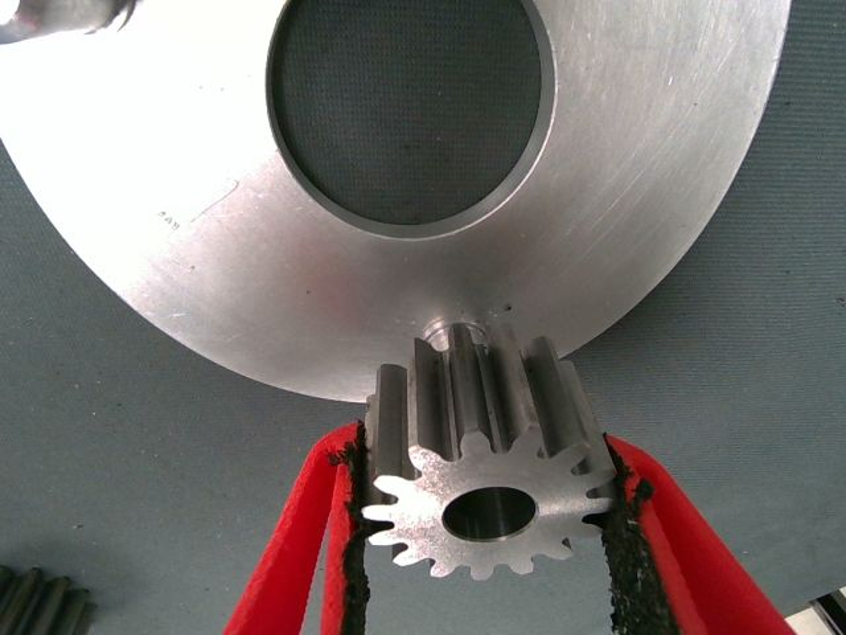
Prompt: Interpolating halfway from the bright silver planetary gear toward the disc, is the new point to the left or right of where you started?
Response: left

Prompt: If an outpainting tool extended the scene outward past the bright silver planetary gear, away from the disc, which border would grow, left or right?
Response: right

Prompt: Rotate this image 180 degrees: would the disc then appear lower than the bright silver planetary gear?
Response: yes

